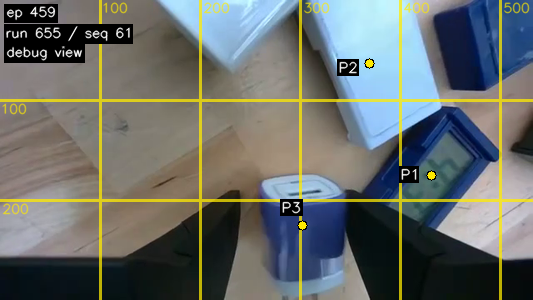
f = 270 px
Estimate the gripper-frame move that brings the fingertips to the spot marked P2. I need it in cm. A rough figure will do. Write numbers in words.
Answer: right two centimetres, then up five centimetres, then back zero centimetres
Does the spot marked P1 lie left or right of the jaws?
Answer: right
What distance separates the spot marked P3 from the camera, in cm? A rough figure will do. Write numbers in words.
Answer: nine centimetres
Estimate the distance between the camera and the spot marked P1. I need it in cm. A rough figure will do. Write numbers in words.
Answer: eleven centimetres
